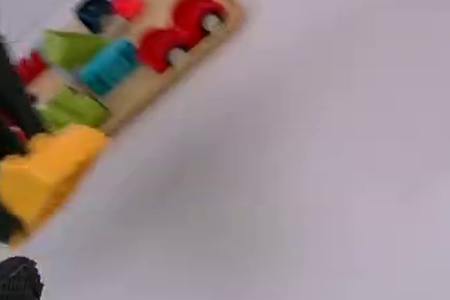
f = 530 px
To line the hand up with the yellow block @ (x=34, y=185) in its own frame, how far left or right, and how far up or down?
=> It's 9.7 cm left and 4.4 cm down in the gripper's frame.
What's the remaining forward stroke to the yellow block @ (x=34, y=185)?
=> Still 9.1 cm.
